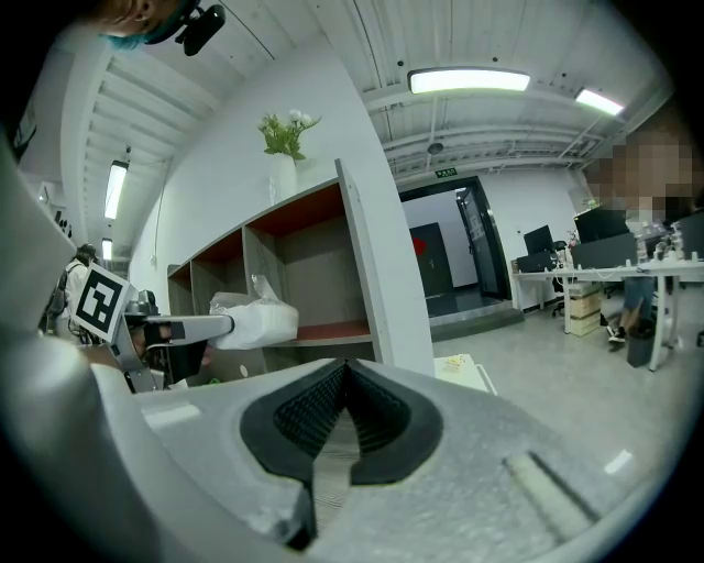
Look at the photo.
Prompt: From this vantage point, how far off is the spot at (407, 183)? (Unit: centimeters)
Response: Roughly 263.3 centimeters from the viewpoint.

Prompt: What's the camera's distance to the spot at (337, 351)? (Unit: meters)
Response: Estimated at 0.406 meters.

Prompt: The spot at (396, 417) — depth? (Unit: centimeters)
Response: Maybe 6.0 centimeters.

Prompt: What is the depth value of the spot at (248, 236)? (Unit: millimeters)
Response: It's about 342 millimeters away.

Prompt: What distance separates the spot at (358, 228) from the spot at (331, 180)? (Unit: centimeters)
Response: It comes to 10.0 centimeters.

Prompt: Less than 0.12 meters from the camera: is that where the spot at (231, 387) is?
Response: Yes

